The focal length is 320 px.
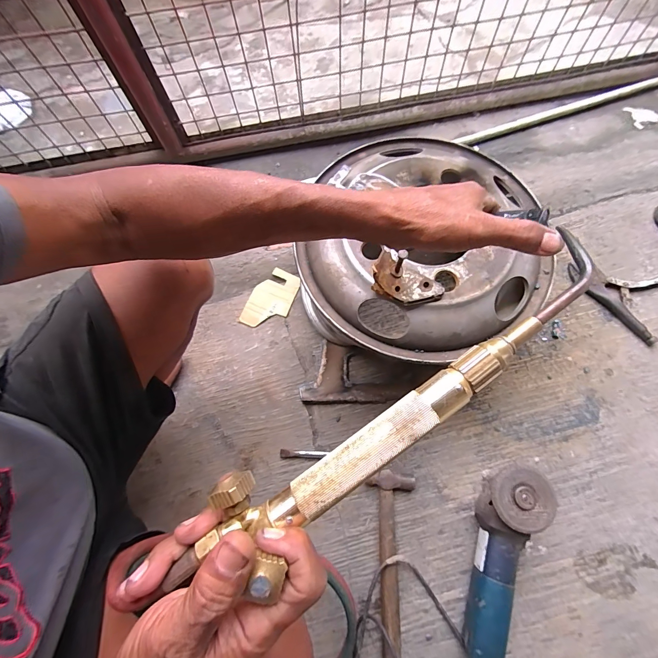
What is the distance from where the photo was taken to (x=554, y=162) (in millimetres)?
814

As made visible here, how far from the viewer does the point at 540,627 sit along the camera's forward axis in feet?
1.68

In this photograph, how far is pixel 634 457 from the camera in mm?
589

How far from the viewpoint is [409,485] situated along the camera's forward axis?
0.57m

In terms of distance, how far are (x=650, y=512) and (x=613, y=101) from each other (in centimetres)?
102.8

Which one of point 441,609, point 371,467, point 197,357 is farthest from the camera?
point 197,357

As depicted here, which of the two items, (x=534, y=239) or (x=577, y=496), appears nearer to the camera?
(x=534, y=239)

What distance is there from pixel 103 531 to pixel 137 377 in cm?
17.7

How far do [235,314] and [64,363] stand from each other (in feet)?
1.23

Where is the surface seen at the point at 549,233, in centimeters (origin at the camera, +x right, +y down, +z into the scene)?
(17.5, -7.6, 25.7)

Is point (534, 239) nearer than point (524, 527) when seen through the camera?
Yes

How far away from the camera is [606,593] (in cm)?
52.6

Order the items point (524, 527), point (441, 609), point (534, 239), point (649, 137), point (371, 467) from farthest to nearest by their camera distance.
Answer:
1. point (649, 137)
2. point (441, 609)
3. point (524, 527)
4. point (534, 239)
5. point (371, 467)

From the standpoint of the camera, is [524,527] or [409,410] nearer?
[409,410]

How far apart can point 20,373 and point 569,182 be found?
3.633 ft

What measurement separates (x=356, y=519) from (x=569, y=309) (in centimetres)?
61.2

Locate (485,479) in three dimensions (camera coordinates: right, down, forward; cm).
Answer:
(28.4, 27.3, 58.9)

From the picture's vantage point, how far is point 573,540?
55.1 cm

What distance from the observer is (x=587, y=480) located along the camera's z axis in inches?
22.86

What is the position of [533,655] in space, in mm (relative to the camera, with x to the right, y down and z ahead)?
(316, 506, 501)

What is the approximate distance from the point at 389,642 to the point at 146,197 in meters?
0.65

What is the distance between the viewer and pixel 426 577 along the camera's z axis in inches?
21.35

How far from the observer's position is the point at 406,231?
0.865 ft
